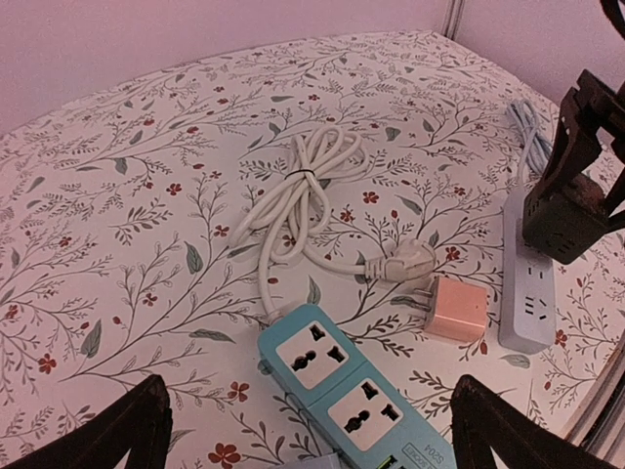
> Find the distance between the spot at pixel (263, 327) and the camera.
About 0.235 meters
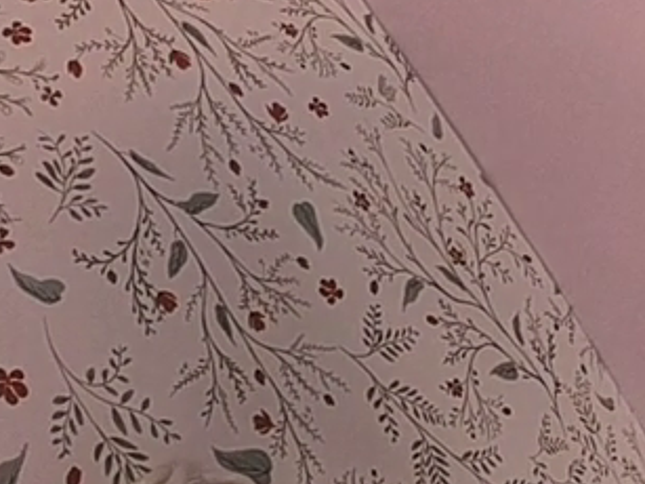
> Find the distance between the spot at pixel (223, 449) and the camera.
About 0.332 meters
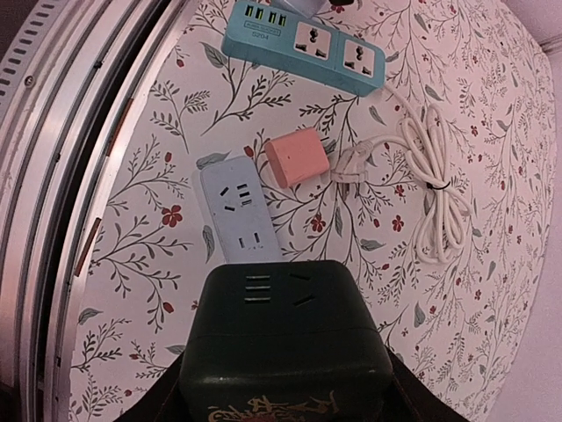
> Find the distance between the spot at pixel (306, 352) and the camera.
About 0.069 meters
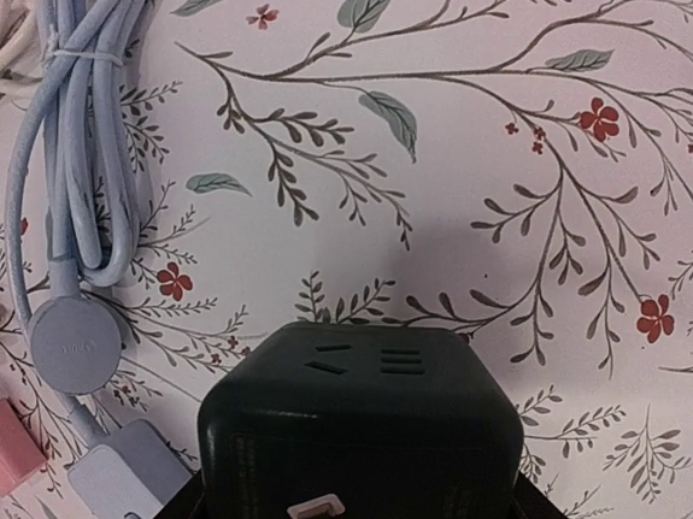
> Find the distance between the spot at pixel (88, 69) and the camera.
About 0.115 meters
